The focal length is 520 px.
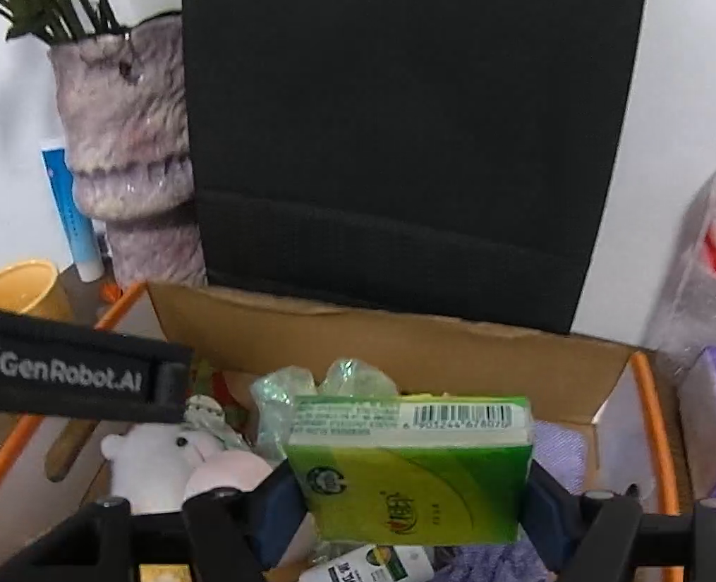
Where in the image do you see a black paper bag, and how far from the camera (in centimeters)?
[413,103], 25.1 centimeters

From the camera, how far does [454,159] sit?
25.9 cm

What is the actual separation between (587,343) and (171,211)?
1.056ft

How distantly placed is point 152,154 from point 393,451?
321 mm

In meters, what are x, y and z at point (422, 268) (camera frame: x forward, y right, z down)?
(0.300, 0.037, -0.013)

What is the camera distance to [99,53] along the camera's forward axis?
302 millimetres

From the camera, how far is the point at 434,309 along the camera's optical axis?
1.019 feet

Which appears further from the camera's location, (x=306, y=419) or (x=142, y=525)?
(x=306, y=419)

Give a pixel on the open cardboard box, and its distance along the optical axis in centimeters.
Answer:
(398, 339), 31.3 centimeters

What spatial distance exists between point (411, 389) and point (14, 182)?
63.8cm

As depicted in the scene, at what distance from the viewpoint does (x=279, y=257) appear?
0.336 m

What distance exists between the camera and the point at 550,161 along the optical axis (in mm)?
238

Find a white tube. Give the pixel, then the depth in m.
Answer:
(369, 573), 0.211 m

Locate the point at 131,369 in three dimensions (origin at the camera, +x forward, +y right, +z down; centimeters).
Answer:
(10.7, -5.0, 1.6)

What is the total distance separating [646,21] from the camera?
27.2 centimetres

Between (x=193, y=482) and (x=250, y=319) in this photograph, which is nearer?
(x=193, y=482)

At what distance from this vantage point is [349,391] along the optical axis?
0.969ft

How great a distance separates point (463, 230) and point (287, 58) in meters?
0.134

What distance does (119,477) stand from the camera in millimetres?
233

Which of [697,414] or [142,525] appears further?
[697,414]

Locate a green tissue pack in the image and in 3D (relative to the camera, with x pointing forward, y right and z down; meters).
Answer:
[413,470], at (0.118, 0.013, 0.042)
